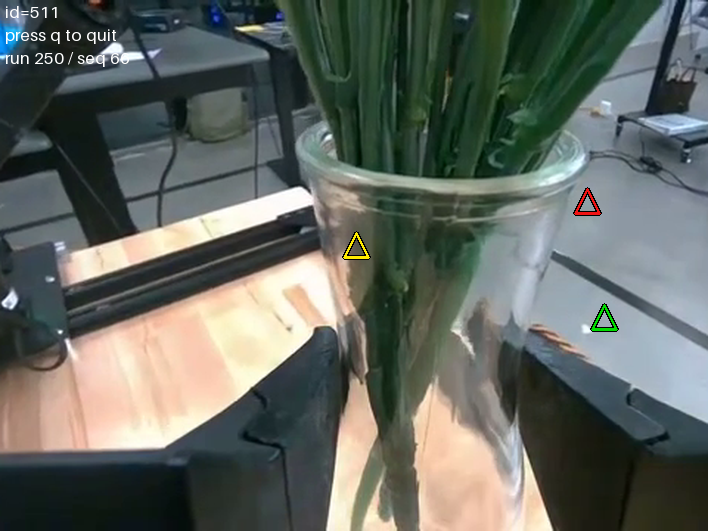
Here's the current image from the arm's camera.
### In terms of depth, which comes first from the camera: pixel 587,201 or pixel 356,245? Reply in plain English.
Pretty sure it's pixel 356,245.

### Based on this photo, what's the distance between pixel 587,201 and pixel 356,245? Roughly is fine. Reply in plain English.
Best guess: 9 ft.

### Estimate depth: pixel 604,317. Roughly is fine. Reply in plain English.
The camera is 6 ft from pixel 604,317.

